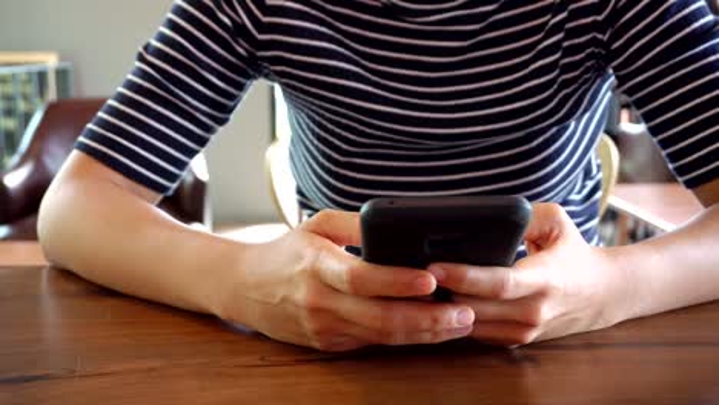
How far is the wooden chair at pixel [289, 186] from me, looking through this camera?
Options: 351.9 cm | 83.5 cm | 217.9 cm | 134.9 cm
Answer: 134.9 cm
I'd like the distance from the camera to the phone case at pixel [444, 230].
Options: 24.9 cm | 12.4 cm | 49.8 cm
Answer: 49.8 cm
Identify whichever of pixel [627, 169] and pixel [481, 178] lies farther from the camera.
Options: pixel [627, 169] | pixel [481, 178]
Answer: pixel [627, 169]
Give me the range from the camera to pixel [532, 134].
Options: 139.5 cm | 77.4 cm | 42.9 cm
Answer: 77.4 cm
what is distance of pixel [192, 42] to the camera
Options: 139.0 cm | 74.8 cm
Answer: 74.8 cm
